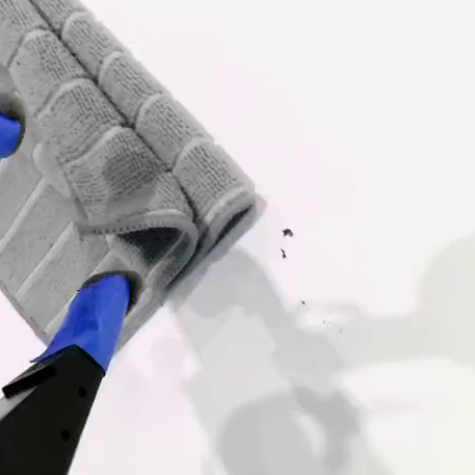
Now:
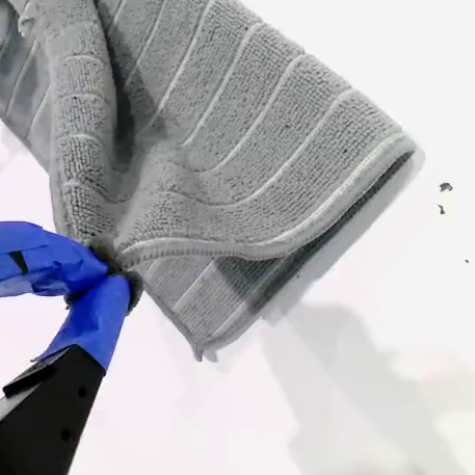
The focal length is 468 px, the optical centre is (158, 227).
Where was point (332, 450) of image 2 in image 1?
[195, 455]
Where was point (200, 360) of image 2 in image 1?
hidden
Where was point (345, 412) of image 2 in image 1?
[207, 421]
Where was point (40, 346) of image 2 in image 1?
out of view
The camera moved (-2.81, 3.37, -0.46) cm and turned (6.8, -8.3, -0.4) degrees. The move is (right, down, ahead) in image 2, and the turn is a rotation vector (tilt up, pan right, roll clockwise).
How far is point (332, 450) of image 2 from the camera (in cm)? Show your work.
Match in image 1: (195, 455)
Lens distortion: small
Without the rotation = (195, 455) rotated by (-6.8, 8.3, 0.4) degrees = (268, 535)
Disparity in y = 535 − 450 = 85 px
Pixels from centre = 535 − 227 = 308 px
Depth = (focal length × move down − pixels from centre × move ahead) / disparity = (468 × 3.37 − 308 × (-0.46)) / 85 = (1577.16 − (-141.68)) / 85 = 1718.84 / 85 = 20.2 cm
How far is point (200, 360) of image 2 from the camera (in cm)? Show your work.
Match in image 1: hidden, so can't triangulate
Estimated depth ≈ 23.9 cm
